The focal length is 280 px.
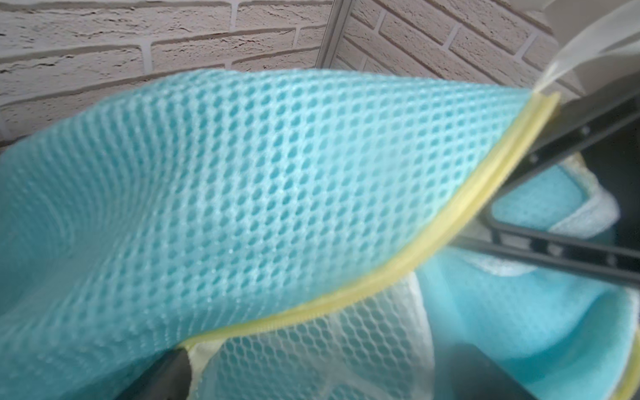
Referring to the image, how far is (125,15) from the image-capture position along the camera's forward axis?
13.99 inches

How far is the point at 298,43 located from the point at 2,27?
1.465 ft

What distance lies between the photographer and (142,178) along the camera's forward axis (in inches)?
2.95

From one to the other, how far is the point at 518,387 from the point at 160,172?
0.343 ft

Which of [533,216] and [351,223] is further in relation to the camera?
[533,216]

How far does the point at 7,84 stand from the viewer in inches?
12.63

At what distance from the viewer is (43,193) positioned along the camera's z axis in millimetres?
83

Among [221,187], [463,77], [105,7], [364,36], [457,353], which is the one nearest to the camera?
[221,187]

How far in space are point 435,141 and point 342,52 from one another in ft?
2.22

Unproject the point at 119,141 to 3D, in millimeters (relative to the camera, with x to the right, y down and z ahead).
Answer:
(-53, -14, 75)

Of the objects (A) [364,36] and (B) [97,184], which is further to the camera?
(A) [364,36]

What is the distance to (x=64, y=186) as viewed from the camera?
0.268ft

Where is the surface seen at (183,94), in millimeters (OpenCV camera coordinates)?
(-34, -25, 71)

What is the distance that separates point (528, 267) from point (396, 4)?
0.61 meters

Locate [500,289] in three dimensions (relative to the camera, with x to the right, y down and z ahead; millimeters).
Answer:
(58, 27, 90)

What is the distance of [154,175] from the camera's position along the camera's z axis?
7.4 cm

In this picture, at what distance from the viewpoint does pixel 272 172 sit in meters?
0.07

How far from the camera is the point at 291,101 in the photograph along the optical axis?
68 mm

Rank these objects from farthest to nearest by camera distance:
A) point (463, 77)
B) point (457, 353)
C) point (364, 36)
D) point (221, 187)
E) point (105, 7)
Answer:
point (364, 36)
point (463, 77)
point (105, 7)
point (457, 353)
point (221, 187)

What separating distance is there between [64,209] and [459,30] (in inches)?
24.26

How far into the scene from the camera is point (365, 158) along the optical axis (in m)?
0.07

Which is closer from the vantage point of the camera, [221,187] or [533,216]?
[221,187]

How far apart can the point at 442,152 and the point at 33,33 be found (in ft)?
1.47
